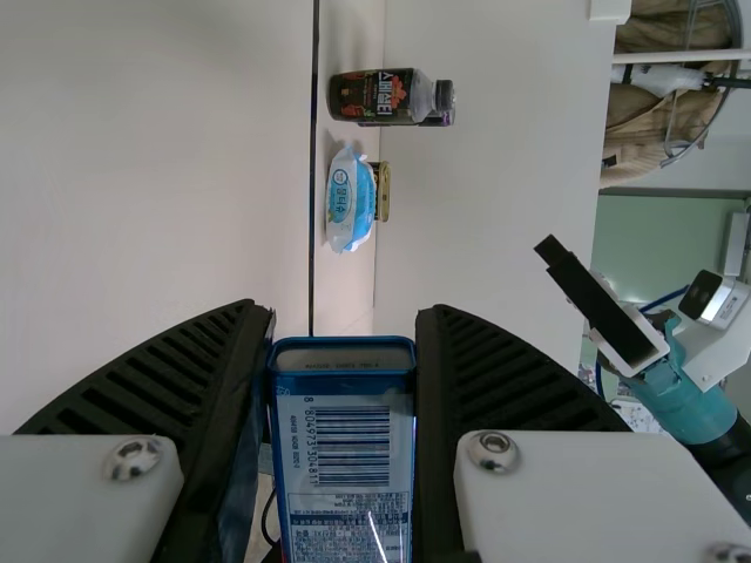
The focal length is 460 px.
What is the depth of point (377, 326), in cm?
93.4
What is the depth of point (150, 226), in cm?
34.0
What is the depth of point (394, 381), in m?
0.107
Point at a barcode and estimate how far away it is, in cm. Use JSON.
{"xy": [353, 433], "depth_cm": 11.1}
